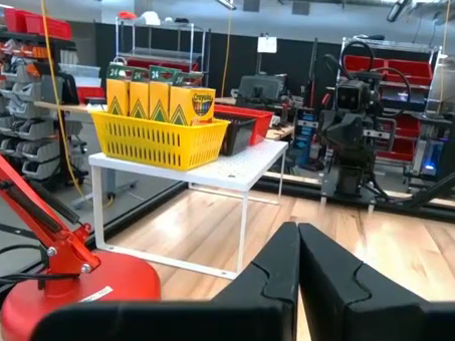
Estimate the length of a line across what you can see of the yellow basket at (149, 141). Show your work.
True span ≈ 15.6 cm
Edges: (99, 137), (220, 146)
Span in pixels = √((220 − 99)² + (146 − 137)²) = 121 px
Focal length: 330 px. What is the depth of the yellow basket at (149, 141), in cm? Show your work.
Depth = focal length × true span ÷ span in pixels = 330 × 15.6 ÷ 121 = 42.5 cm
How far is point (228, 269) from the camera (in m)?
0.453
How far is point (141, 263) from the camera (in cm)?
39.6
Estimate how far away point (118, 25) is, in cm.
435.7
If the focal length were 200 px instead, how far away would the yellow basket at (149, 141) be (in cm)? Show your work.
Depth = focal length × true span ÷ span in pixels = 200 × 15.6 ÷ 121 = 25.8 cm
